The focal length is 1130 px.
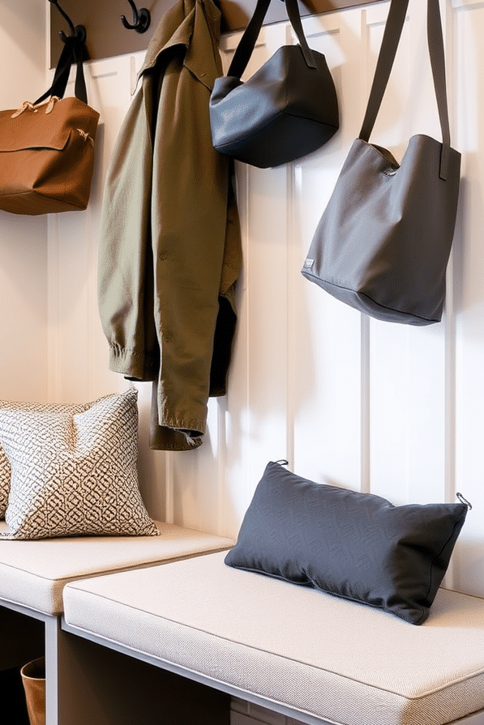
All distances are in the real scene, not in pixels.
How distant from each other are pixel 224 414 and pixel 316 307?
1.35 feet

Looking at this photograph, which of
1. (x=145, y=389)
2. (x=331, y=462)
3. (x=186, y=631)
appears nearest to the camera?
(x=186, y=631)

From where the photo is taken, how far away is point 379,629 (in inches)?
82.1

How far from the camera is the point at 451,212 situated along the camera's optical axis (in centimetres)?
222

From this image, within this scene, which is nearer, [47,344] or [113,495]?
[113,495]

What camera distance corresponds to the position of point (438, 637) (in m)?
2.05

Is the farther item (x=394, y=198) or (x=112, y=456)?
(x=112, y=456)

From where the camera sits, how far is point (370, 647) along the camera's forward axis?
1990mm

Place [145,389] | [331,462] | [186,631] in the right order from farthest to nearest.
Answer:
[145,389], [331,462], [186,631]

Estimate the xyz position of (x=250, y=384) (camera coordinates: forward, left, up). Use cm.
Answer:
(277, -2, -5)

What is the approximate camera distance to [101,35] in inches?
122

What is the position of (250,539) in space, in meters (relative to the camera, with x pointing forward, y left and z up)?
(2.44, -0.02, -0.38)

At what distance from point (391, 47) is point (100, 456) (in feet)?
4.04

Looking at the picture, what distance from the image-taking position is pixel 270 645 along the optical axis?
6.61 ft

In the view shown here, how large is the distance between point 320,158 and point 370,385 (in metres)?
0.53

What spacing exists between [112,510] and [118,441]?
0.18 m

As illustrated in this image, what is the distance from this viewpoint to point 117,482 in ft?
9.34

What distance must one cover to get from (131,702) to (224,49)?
1.58 metres

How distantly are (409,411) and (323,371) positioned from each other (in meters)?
0.25

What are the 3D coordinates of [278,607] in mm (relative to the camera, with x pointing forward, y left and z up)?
(2212, -70, -475)

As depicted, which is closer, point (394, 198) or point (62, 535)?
point (394, 198)

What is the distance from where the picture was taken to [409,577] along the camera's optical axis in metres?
2.14

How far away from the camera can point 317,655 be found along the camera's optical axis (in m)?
1.96
